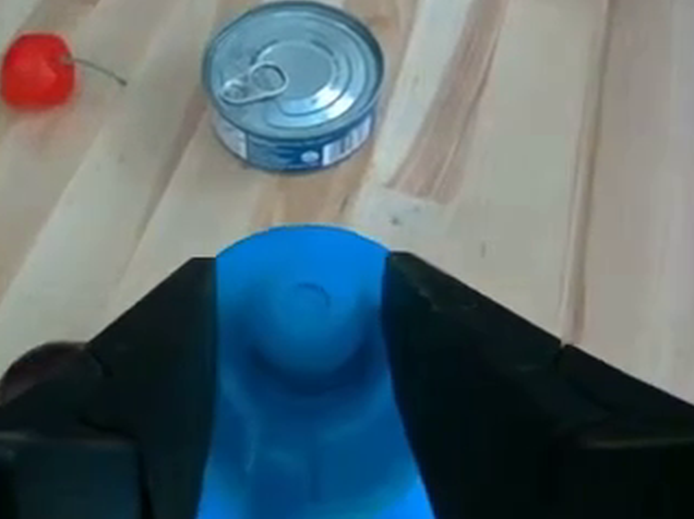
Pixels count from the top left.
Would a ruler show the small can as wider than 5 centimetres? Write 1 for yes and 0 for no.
1
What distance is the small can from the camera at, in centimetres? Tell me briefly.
Depth: 33.9 centimetres.
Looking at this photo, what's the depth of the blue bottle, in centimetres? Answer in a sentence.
It's roughly 10.0 centimetres from the lens.
